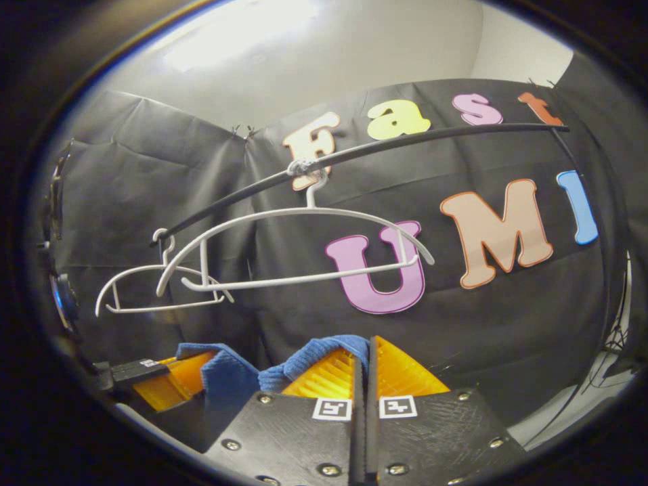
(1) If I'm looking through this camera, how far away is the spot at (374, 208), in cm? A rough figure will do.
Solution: Approx. 64 cm
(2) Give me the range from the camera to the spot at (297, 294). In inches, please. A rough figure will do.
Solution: Approx. 28 in
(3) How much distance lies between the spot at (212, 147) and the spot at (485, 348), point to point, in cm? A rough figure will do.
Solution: Approx. 126 cm
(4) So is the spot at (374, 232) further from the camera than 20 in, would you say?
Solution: Yes
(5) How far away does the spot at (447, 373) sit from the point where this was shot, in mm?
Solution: Approx. 453 mm
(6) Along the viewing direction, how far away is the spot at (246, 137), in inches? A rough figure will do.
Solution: Approx. 39 in
